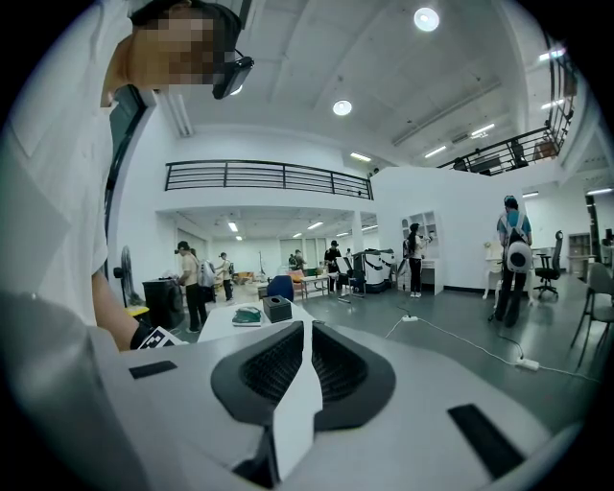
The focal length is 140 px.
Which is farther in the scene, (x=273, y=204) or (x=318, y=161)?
(x=318, y=161)

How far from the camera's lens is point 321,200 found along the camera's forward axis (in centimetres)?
375.5

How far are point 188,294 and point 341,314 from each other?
8.515 feet

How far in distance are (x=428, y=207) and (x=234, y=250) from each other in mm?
6946

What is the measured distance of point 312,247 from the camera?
6541 millimetres

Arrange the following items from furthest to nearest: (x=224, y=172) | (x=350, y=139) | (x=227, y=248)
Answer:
(x=227, y=248), (x=350, y=139), (x=224, y=172)

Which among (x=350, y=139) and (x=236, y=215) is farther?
(x=350, y=139)

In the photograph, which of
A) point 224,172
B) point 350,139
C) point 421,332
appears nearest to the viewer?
point 421,332

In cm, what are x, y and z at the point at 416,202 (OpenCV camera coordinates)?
(284.0, -121.3, 311.3)

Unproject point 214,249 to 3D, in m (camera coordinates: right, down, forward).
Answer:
(-4.003, -0.004, 5.711)

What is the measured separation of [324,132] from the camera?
4.023 m

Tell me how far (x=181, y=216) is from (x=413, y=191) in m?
6.473

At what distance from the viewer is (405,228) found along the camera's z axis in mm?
3397

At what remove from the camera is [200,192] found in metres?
2.690

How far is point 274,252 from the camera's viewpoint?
6438 millimetres

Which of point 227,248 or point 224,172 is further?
point 227,248

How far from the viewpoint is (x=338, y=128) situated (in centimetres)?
417.1

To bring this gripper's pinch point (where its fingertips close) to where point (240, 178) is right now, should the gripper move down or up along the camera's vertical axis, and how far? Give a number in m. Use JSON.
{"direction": "up", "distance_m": 1.800}

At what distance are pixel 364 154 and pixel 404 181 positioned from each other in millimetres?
2545

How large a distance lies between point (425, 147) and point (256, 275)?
33.131ft

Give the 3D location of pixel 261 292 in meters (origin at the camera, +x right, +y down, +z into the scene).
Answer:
(-1.087, 1.043, 3.352)

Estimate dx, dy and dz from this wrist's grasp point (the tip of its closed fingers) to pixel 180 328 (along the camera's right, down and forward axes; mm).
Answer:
(-2140, 1292, 1728)

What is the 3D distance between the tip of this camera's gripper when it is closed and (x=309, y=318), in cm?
79.3

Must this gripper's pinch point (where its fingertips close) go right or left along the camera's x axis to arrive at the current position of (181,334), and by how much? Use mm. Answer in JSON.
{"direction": "left", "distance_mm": 1959}

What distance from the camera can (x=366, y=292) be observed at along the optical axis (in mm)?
3430

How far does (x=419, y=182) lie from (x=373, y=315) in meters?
3.407

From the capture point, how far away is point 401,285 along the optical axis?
10.617 feet
